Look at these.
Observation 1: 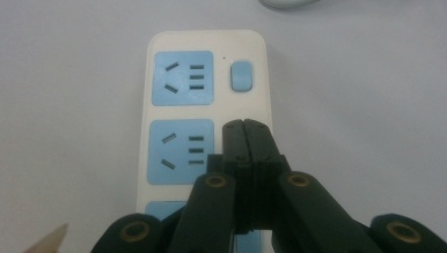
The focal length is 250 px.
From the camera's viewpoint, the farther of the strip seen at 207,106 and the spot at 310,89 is the spot at 310,89.
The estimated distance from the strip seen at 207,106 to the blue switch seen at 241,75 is 2.6 centimetres.
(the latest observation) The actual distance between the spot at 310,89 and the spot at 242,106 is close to 6.5 centimetres.
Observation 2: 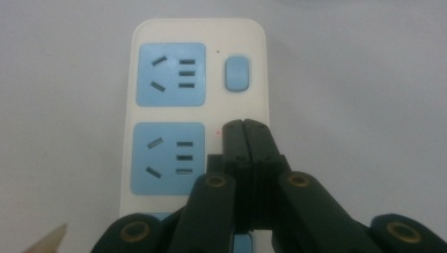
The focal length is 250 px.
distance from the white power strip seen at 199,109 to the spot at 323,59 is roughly 9.3 centimetres
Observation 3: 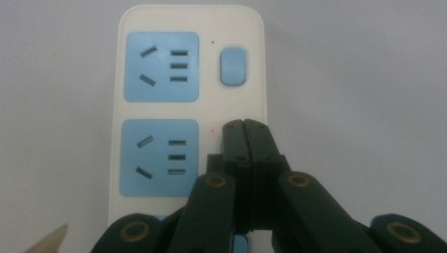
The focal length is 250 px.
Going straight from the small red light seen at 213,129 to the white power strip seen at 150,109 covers 3.0 centimetres.
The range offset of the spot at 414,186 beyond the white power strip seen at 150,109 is 3.1 centimetres.
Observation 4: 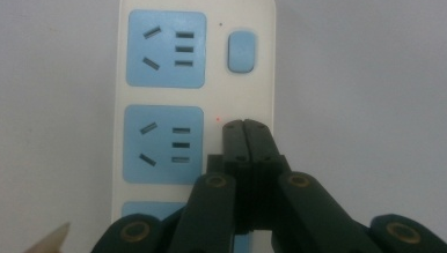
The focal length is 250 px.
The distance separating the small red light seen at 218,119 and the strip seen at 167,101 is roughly 2.4 centimetres.
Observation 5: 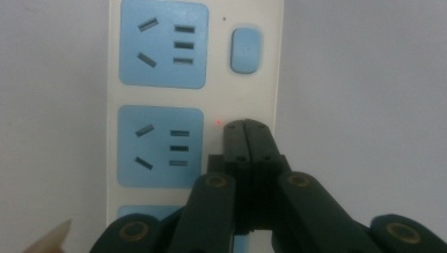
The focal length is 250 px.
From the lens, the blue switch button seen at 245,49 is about 10.2 centimetres away.
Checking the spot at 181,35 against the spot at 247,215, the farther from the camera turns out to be the spot at 181,35.
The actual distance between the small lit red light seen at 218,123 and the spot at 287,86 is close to 5.3 centimetres.
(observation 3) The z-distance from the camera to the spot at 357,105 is 14.8 centimetres.
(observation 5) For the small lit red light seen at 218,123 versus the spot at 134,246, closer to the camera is the spot at 134,246.
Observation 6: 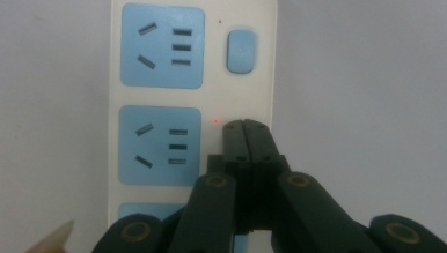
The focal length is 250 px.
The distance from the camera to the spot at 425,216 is 15.4 centimetres.
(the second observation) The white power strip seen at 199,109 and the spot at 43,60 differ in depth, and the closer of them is the white power strip seen at 199,109.
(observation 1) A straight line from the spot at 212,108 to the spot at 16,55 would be 15.0 centimetres long.
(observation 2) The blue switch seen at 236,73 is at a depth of 12.6 centimetres.
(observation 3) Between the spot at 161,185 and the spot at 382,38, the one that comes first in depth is the spot at 161,185.
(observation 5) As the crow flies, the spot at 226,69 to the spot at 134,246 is 7.3 centimetres.
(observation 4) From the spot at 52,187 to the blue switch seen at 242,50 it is 12.4 centimetres.
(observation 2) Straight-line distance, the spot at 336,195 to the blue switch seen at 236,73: 9.3 centimetres.
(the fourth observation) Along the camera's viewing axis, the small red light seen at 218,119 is 11.0 centimetres out.
